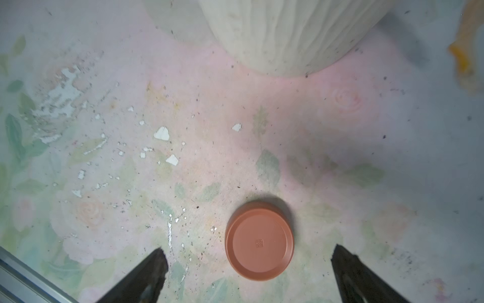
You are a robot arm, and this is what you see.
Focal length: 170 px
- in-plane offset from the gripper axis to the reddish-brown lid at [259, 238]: Right 0.7 inches, down 3.2 inches.
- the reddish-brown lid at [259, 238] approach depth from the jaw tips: 3.0 inches.
